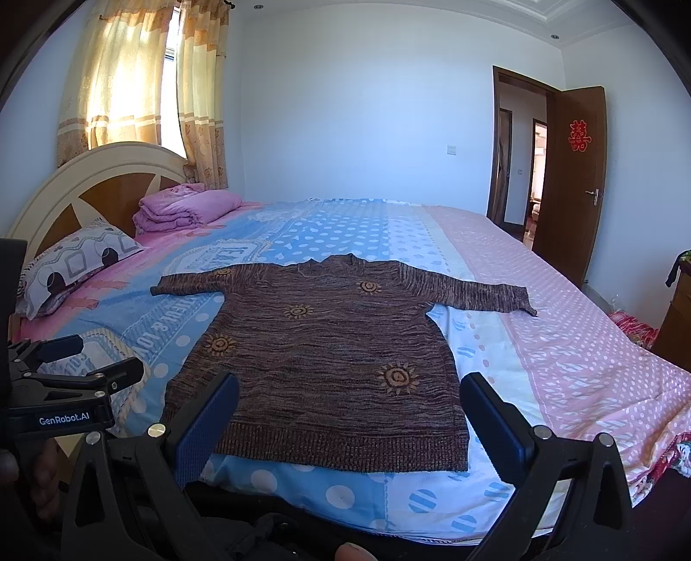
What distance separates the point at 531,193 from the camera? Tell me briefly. 3577 millimetres.
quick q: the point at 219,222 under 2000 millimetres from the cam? yes
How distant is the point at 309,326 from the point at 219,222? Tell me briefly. 992 millimetres
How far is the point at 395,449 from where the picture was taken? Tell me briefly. 258 millimetres from the camera.
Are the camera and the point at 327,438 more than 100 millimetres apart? yes
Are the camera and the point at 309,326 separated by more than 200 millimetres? yes
